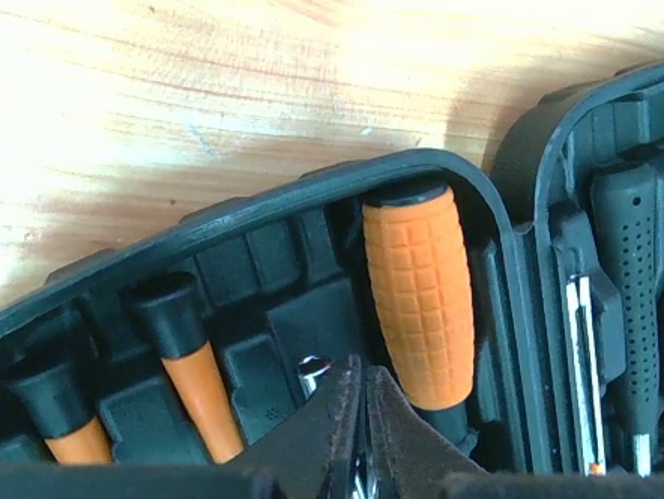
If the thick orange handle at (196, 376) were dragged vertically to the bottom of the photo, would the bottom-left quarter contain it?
yes

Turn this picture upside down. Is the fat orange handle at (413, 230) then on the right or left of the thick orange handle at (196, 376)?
left

